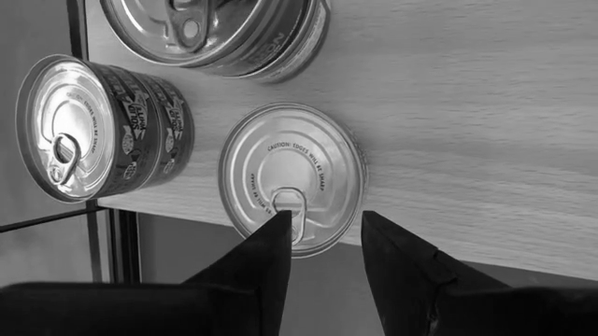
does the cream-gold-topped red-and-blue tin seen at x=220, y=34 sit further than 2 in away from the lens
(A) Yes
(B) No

A

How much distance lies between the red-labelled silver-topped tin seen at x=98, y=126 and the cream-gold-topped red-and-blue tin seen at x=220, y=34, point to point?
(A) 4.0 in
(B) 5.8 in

A

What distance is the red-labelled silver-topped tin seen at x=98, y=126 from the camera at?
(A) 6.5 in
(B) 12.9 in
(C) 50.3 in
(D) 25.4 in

A

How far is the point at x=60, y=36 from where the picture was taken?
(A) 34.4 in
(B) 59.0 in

B

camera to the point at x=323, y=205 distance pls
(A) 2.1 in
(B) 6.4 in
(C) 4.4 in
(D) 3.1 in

B

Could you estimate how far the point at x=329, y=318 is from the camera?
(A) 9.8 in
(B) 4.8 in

A

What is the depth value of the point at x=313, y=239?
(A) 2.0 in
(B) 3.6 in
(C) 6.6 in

C

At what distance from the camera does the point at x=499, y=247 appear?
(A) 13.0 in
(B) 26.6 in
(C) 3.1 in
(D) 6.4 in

D

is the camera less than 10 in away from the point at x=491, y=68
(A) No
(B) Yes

B

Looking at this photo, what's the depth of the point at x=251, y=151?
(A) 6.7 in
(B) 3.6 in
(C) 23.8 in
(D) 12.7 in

A

